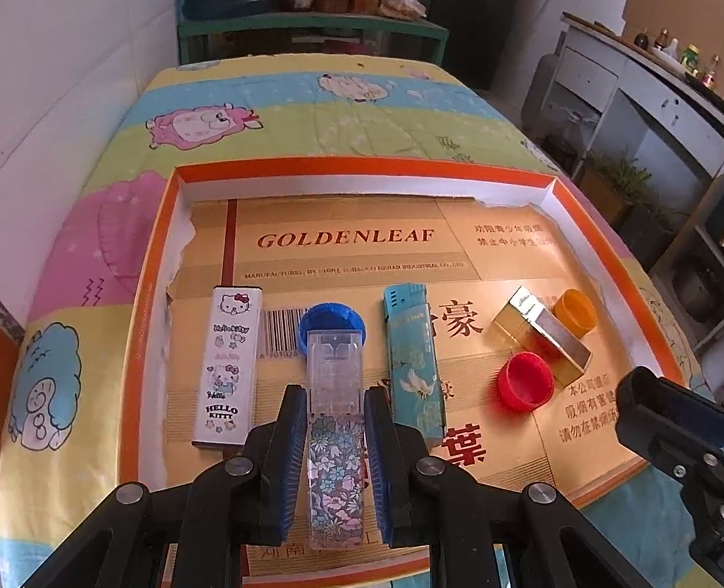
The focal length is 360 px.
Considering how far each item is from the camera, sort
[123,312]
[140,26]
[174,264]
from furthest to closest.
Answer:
[140,26] → [174,264] → [123,312]

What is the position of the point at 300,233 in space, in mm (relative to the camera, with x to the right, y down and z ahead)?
(-38, -38, 222)

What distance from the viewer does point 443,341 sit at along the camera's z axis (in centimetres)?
18.5

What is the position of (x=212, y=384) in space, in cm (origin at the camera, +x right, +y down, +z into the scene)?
(-6.2, 3.8, 14.0)

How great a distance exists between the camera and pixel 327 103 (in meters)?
0.36

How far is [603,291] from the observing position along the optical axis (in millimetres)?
230

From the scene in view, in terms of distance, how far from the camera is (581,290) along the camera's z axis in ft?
0.76

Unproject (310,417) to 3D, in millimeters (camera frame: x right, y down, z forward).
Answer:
(-18, 43, 121)

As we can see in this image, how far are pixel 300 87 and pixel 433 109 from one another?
0.17 m

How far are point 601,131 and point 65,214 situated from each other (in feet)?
5.12

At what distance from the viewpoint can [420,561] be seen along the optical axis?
10.1cm

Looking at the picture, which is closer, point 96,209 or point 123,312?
point 123,312

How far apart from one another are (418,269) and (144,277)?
151mm

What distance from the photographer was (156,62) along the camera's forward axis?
0.51 meters

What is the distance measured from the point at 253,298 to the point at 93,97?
31.6cm

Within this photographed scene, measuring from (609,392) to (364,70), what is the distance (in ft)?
1.70

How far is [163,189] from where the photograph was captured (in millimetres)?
233

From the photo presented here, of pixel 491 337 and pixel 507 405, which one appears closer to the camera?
pixel 507 405

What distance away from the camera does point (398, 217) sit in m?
0.25

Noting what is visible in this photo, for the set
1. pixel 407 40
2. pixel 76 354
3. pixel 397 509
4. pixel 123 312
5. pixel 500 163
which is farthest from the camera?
pixel 407 40

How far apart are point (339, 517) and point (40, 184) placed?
28.3cm

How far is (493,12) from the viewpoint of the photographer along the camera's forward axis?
5.269ft

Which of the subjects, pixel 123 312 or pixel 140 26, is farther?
pixel 140 26
